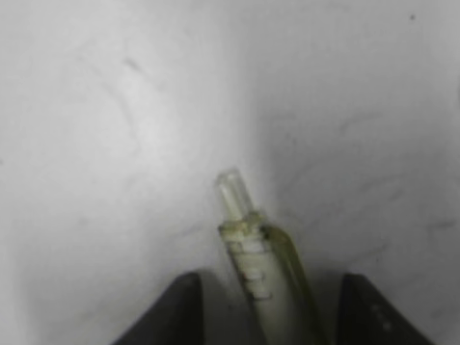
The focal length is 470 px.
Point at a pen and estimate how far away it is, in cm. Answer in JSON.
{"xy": [274, 300], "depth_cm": 11.5}
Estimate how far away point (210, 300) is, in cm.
12.3
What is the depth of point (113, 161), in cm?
11.8
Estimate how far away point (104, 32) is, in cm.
11.2
